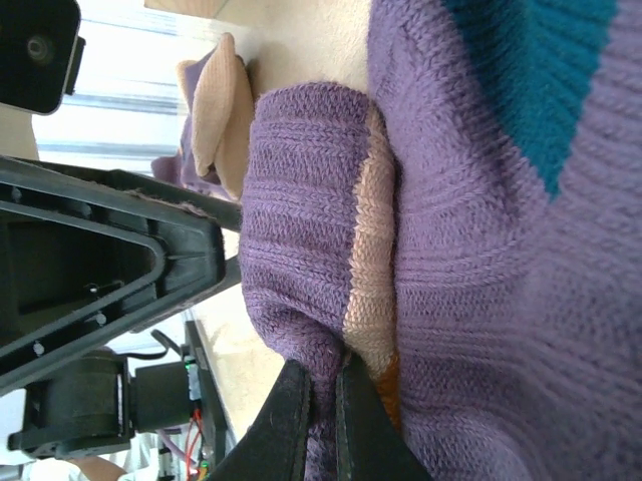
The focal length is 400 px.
Which one is closer up, the spot at [469, 310] or the spot at [106, 326]? Tell me briefly.
=> That's the spot at [469, 310].
Give me the depth of the spot at [378, 127]. A rough figure will do. Tell me briefly.
=> About 3 in.
From where this photo was taken, how far away is the spot at [448, 305]? A rough figure will do. Tell me briefly.
=> 3 in.
Please tell me the depth of the spot at [46, 391] as seen from the camera. A rough figure will do. Tell me briefly.
=> 13 in.
Length of the straight line joining the spot at [46, 391] and the spot at [469, 310]? A rough figure will do. Tell me briefly.
=> 15 in
How far are the spot at [448, 305] and the spot at [106, 326] from each other? A rough figure will do. Tell me briefly.
=> 3 in or so.
Based on this photo, what's the distance between the spot at [378, 127] and the spot at [544, 363]? A rough figure will do. Tell me briefly.
=> It comes to 2 in.
